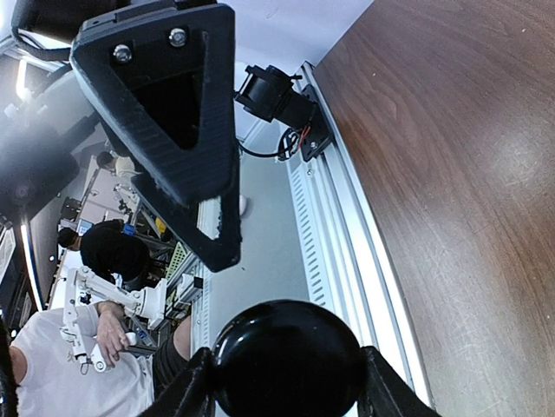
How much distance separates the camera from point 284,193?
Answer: 20.9 inches
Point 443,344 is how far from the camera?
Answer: 8.4 inches
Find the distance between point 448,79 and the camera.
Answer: 11.6 inches
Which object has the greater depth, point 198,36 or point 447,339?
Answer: point 447,339
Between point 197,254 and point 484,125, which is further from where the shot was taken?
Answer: point 484,125
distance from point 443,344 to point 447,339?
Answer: 0.2 inches
